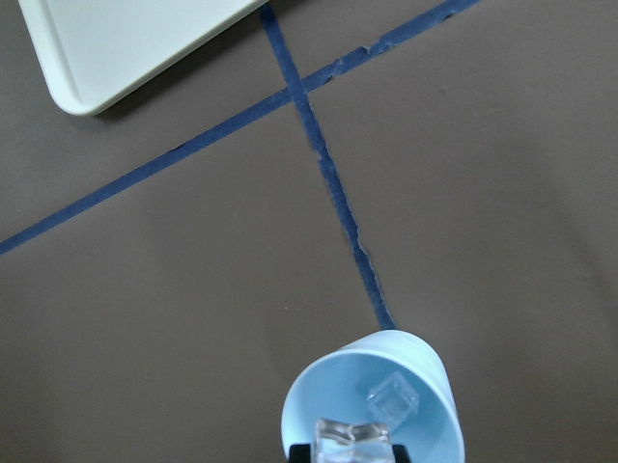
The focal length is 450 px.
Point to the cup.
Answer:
(319, 399)

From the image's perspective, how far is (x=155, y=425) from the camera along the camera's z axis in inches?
12.85

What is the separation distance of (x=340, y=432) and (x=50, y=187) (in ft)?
1.036

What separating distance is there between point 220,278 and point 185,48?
0.514 ft

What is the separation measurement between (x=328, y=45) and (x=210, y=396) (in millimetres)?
247

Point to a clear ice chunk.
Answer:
(354, 443)

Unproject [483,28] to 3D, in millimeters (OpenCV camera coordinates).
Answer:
(96, -112, 248)

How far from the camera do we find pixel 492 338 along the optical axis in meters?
0.250

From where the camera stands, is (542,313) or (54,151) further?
(54,151)

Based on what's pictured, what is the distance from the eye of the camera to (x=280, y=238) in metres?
0.291

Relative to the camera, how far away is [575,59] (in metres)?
0.234

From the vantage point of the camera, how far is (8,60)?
370 mm

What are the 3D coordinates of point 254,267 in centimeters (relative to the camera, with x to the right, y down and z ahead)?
(-3.7, 2.5, 29.8)

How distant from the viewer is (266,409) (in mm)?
296

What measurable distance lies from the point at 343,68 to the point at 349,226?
0.098 meters

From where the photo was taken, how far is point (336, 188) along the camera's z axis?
27.8cm

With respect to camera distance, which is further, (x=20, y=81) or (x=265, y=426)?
(x=20, y=81)

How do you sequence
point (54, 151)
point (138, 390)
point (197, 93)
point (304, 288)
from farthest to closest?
point (54, 151) → point (138, 390) → point (197, 93) → point (304, 288)

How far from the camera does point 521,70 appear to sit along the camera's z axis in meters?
0.242
